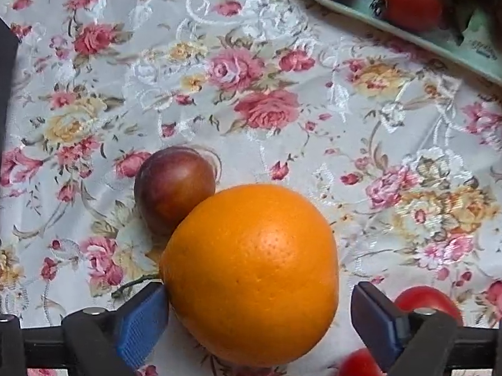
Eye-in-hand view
In a mirror-image copy of this photo, is the plum to the left or right of the large orange near x=254, y=276?
right
Which side edge, right or left, would the pale green tray near x=350, y=7 leave the frame through if it took the shortest horizontal path out?
right
When passing the plum over to the large orange near x=254, y=276, does the object travel rightward in the photo?
yes
